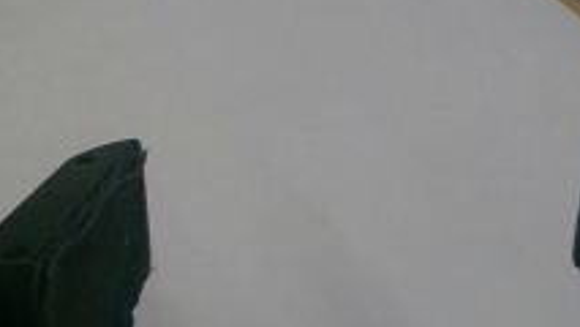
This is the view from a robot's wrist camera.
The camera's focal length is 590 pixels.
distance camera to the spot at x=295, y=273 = 0.185 meters
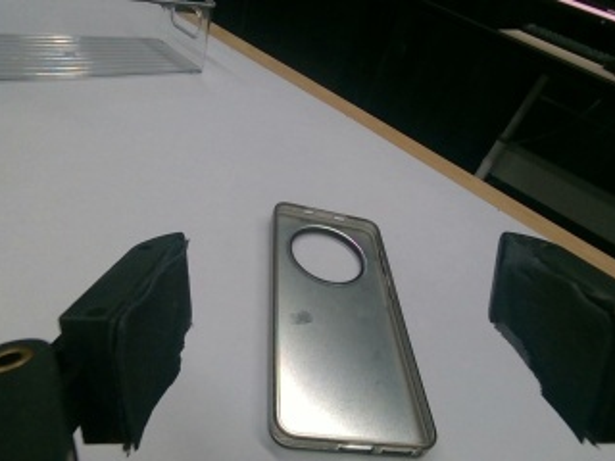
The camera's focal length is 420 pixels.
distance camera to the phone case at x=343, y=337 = 0.235 meters
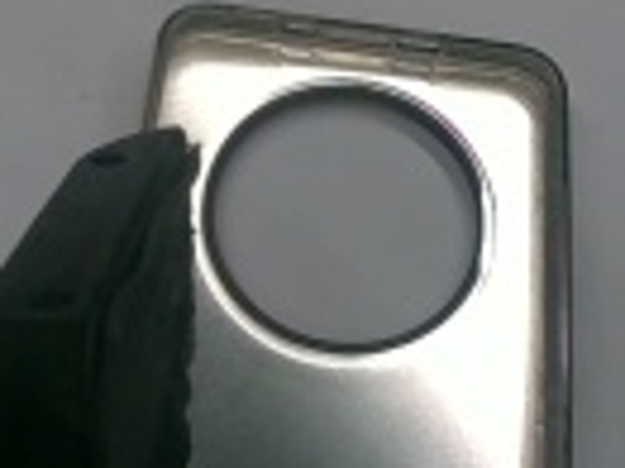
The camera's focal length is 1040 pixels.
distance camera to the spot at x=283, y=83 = 0.201 meters
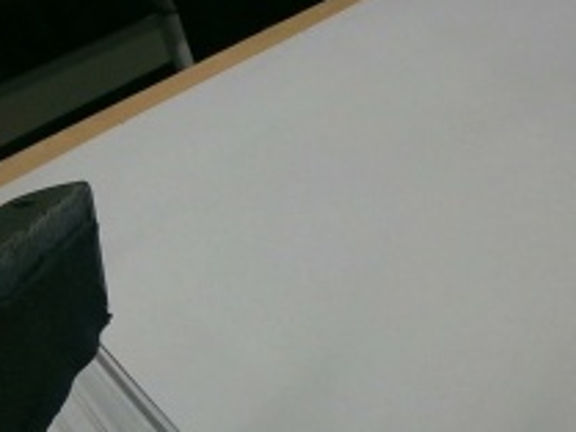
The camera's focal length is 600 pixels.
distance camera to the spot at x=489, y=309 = 0.230 meters
